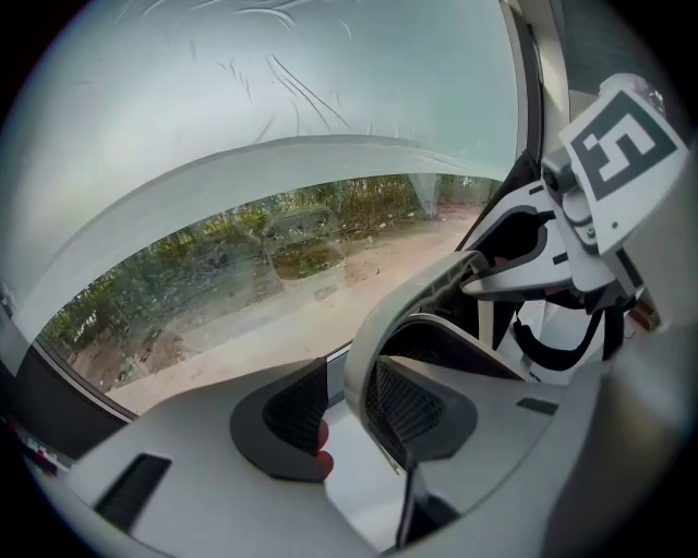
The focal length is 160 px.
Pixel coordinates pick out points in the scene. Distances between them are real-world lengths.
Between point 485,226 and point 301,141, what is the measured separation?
0.649 ft

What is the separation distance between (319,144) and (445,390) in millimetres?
207

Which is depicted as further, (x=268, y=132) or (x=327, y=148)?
(x=327, y=148)

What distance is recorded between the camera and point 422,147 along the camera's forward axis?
0.201 meters

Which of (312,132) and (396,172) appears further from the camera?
(396,172)

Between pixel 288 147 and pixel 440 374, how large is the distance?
20.1 cm

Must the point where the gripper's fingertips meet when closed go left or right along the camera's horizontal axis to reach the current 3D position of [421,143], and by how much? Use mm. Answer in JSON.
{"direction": "right", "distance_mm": 99}

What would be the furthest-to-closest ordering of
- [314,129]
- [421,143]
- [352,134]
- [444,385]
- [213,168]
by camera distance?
[421,143] > [352,134] > [314,129] > [213,168] > [444,385]

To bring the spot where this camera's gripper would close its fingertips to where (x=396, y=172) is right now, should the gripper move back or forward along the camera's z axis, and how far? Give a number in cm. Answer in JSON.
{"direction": "forward", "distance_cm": 9.2}

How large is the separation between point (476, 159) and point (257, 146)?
18.58 inches

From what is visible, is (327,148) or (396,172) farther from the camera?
(396,172)

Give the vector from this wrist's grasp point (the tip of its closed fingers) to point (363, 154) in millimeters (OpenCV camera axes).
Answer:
(8, -197, 55)

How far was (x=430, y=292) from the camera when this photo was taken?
0.104 m

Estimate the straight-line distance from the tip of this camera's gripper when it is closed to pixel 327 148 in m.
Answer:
0.191

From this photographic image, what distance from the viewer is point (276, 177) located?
132mm

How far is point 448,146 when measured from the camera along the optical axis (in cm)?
22.9

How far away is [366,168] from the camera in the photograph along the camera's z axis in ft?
0.578

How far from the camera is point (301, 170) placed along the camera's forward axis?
0.463ft

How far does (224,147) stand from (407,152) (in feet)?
0.724

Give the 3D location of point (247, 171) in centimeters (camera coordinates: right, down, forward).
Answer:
(-9.0, -9.3, 11.6)

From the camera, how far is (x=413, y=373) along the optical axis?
0.069 meters

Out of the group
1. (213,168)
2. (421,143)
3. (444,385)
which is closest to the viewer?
(444,385)

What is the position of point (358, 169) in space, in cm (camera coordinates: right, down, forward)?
(0.9, -12.6, 17.2)

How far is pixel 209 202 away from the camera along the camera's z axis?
11.0cm

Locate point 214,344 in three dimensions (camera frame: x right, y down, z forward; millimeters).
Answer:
(-420, 209, 404)

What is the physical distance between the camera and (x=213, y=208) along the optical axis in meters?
0.114

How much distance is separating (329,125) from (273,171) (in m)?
0.075
